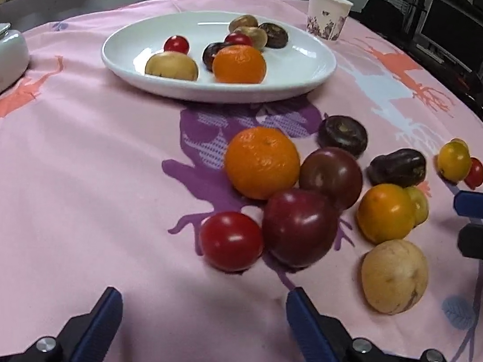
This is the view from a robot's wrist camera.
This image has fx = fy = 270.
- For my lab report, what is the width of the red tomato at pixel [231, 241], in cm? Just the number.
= 3
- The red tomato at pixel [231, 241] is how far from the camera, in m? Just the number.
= 0.13
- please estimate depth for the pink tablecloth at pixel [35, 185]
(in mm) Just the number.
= 167
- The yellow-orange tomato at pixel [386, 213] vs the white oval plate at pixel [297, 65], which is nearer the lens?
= yellow-orange tomato
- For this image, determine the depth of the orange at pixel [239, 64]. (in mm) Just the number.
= 198
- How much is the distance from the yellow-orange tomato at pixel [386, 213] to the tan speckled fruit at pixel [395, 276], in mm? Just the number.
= 40
